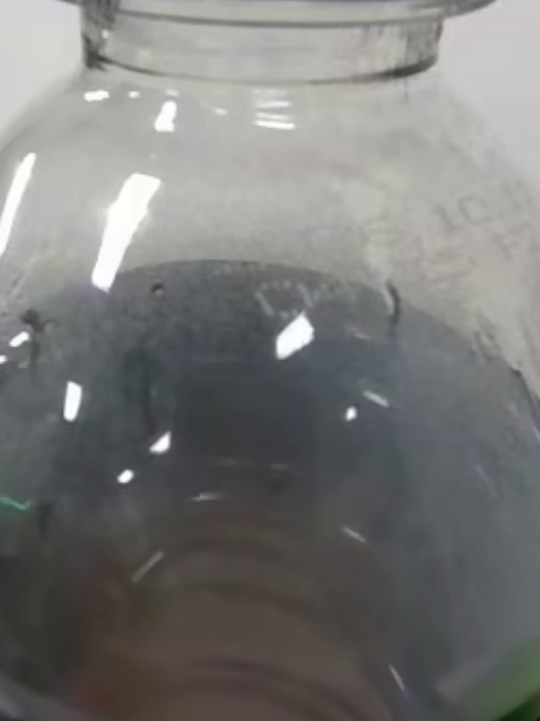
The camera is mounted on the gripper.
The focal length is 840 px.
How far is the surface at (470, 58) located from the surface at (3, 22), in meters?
0.379 m.
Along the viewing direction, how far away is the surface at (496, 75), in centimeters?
31.7 cm.
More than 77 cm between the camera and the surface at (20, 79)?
No.
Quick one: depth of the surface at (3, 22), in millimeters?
569 mm.
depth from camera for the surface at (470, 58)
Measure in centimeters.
32.2 cm.
